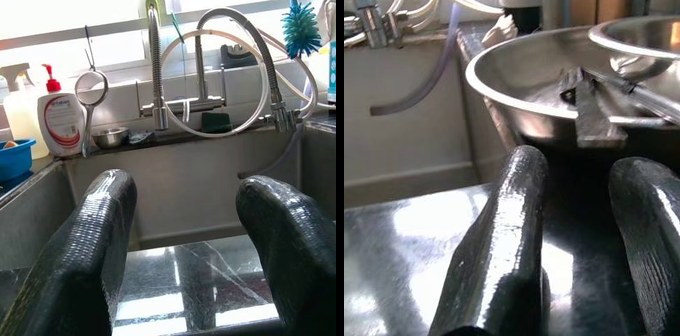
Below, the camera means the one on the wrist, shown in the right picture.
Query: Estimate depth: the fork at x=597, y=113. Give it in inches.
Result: Around 5.1 inches
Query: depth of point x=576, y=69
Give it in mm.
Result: Around 246 millimeters
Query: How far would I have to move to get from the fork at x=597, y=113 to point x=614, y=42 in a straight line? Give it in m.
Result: Around 0.068 meters
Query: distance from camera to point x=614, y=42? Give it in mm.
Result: Around 176 millimeters
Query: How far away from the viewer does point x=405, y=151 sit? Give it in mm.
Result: Around 552 millimeters
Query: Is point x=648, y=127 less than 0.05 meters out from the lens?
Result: No
